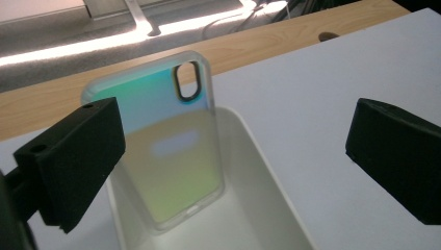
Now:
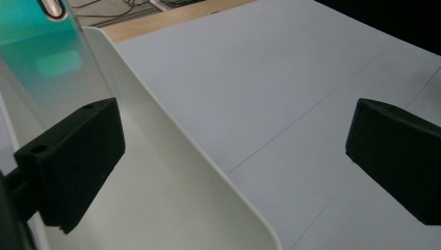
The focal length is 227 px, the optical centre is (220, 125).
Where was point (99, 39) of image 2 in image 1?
[230, 119]
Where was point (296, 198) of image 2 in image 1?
out of view
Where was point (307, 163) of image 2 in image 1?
out of view
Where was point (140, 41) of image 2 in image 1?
[242, 74]
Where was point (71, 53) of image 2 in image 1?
[192, 134]
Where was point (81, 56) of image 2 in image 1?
[202, 136]
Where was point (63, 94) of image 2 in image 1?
[171, 175]
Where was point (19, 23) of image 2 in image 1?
[147, 109]
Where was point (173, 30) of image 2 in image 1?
[279, 62]
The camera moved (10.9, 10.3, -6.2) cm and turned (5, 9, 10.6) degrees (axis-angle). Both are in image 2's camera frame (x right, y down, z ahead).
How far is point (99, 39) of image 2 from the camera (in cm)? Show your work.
Match in image 1: (230, 119)
Lens distortion: small
Corrected for the turn = (230, 119) rotated by (-5, -9, -10.6) degrees = (195, 140)
Disparity in y = 140 - 39 = 101 px
Pixels from centre = 140 - 125 = 15 px
Depth = (focal length * move down - pixels from centre * move ahead) / disparity = (227 * 10.3 - 15 * (-6.2)) / 101 = (2338.1 - (-93)) / 101 = 2431.1 / 101 = 24.1 cm
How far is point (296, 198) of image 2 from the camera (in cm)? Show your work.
Match in image 1: out of view, so can't triangulate
Depth by eye ~ 23.7 cm
